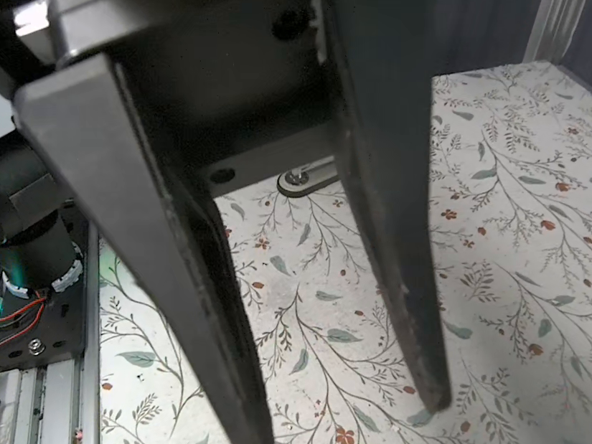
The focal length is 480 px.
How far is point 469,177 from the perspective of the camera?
1.924ft

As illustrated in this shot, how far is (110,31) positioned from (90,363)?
37.6cm

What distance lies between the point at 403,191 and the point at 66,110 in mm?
62

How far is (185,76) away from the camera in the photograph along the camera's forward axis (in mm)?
107

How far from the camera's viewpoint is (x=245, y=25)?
3.94 inches

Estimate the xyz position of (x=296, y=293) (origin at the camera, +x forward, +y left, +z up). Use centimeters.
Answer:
(46.0, 0.1, -6.5)

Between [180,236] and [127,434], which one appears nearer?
[180,236]

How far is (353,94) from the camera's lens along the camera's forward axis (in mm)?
90

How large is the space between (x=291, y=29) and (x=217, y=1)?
0.066 ft

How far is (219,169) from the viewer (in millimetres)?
136

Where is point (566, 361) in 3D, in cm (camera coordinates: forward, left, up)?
(39.9, -23.1, -11.3)

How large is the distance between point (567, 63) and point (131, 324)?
2.627ft

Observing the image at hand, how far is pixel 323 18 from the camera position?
0.097 metres

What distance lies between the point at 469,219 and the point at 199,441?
0.356 metres

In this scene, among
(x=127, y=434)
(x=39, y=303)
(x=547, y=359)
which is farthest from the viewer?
(x=39, y=303)

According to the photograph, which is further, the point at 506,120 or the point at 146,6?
the point at 506,120

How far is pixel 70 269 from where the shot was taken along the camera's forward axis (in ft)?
1.501

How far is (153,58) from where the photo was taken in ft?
0.327

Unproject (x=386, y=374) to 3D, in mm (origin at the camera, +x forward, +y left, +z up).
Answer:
(394, -75, -120)

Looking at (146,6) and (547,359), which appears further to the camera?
(547,359)

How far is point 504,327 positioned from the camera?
42.6 cm

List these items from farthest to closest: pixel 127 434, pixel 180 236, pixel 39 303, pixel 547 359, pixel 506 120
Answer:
1. pixel 506 120
2. pixel 39 303
3. pixel 547 359
4. pixel 127 434
5. pixel 180 236

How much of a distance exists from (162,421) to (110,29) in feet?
1.098
